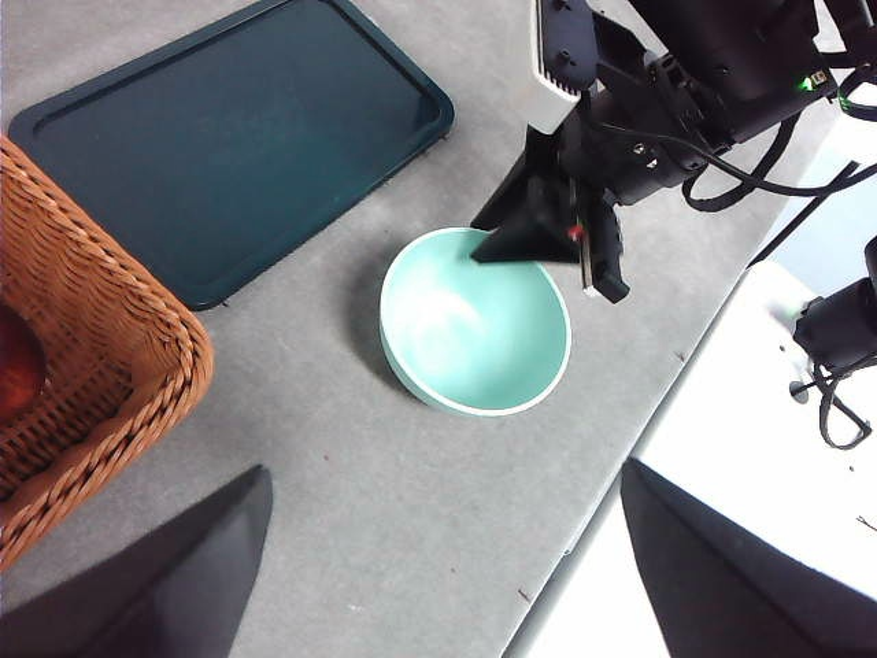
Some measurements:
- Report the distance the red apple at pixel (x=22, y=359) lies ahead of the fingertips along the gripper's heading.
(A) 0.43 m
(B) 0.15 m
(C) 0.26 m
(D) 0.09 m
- (B)
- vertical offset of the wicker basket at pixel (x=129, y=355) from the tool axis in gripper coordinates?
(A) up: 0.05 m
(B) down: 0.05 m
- (B)
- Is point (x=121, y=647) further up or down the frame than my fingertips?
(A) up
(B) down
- (B)
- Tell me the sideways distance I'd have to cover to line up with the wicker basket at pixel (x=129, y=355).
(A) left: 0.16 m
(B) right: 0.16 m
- (A)
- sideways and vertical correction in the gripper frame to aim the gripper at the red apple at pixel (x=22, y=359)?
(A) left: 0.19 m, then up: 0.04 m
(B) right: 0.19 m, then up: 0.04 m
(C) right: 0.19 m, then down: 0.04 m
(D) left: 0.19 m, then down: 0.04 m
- (D)
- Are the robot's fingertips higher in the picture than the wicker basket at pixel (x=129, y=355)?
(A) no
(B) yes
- (A)
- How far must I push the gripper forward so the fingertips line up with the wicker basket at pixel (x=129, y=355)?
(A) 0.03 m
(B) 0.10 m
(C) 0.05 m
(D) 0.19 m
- (D)
